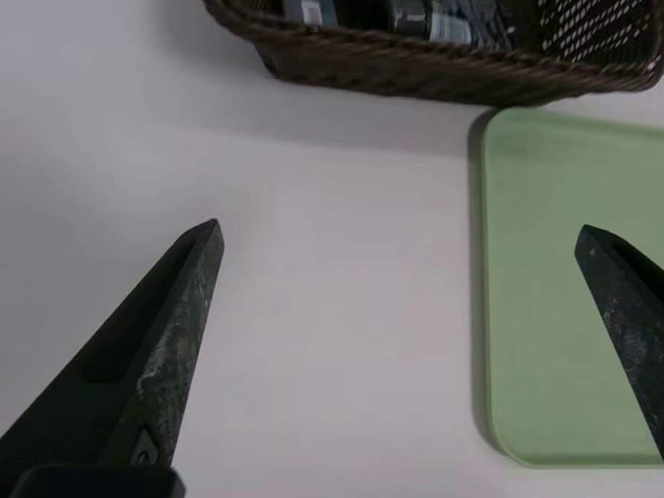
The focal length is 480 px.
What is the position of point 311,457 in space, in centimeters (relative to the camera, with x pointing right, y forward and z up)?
(-1.3, 30.2, -13.2)

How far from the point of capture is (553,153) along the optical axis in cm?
38.1

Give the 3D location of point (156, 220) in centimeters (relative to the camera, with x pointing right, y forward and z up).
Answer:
(-12.0, 33.3, 1.9)

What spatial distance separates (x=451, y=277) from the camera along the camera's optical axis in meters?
0.344

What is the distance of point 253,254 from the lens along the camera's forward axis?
0.334m

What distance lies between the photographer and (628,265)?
9.9 cm

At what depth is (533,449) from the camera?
317 mm

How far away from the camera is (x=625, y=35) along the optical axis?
12.53 inches

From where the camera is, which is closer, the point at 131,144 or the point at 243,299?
the point at 243,299

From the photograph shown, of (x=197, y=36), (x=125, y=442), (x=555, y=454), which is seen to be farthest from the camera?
(x=197, y=36)

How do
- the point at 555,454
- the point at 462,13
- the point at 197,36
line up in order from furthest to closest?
1. the point at 197,36
2. the point at 462,13
3. the point at 555,454

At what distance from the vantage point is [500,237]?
0.356 meters

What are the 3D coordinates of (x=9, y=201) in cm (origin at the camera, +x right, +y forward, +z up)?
(-21.2, 32.6, 3.2)

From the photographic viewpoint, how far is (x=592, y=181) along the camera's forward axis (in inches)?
14.92

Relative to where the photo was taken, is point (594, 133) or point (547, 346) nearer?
point (547, 346)

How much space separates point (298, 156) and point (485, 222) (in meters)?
0.148

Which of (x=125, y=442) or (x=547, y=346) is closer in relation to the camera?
(x=125, y=442)

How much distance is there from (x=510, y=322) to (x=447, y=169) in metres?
0.126

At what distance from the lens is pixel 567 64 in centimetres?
28.8

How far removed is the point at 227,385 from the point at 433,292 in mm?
154

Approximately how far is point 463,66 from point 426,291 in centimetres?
15.2

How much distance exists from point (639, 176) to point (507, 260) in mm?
149

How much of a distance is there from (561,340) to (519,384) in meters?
0.048
